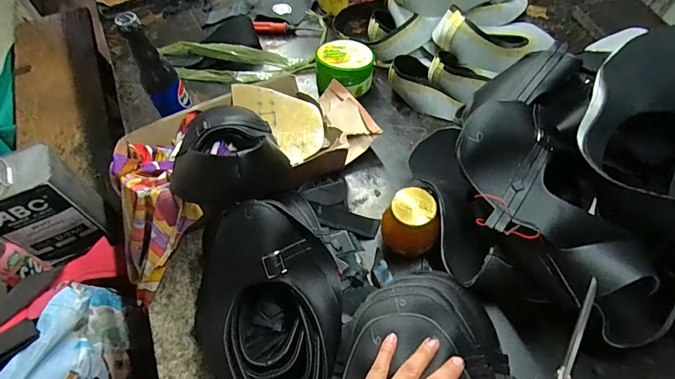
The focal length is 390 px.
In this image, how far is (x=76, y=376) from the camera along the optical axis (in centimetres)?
56.8

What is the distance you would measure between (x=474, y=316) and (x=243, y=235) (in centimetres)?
28.0

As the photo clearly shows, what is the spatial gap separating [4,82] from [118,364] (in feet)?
3.622

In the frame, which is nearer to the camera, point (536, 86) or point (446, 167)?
point (536, 86)

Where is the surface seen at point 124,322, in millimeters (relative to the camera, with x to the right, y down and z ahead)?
(-382, 238, 691)

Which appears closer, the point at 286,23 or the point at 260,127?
the point at 260,127

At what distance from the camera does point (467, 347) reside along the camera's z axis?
407mm

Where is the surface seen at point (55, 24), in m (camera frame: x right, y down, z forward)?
(-0.933, -0.544, 1.277)

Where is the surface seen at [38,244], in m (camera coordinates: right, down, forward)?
(-0.595, 0.109, 0.770)

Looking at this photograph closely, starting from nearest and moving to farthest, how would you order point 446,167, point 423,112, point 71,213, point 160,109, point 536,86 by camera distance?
point 536,86 → point 446,167 → point 160,109 → point 423,112 → point 71,213

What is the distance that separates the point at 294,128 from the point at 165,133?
0.199 meters

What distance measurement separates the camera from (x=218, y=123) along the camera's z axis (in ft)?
1.751

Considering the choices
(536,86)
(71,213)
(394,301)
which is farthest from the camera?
(71,213)

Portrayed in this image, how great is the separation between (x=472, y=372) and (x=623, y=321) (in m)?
0.180

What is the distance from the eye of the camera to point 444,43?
674mm

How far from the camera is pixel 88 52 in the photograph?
118.5 cm

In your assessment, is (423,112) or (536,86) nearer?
(536,86)

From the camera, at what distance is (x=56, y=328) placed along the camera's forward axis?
56.7cm

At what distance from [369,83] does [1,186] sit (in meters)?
0.672

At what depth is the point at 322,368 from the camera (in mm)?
377

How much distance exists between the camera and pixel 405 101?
0.666m

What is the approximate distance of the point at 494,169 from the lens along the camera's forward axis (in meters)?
0.442

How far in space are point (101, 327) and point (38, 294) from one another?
132 mm
